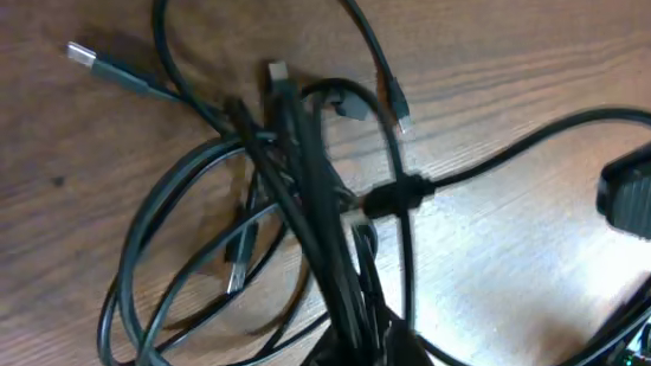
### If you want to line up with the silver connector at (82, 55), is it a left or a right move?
left

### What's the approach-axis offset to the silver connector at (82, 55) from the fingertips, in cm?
6.2

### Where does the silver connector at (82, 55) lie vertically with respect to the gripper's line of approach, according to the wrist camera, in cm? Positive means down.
-6.1

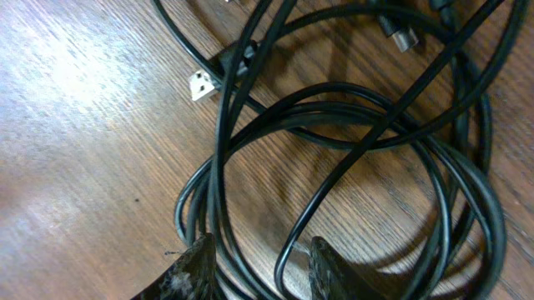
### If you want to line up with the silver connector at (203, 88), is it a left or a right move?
left

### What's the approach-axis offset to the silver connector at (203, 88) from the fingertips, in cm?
4.9

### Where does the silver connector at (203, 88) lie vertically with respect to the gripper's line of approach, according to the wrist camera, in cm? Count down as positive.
-4.5

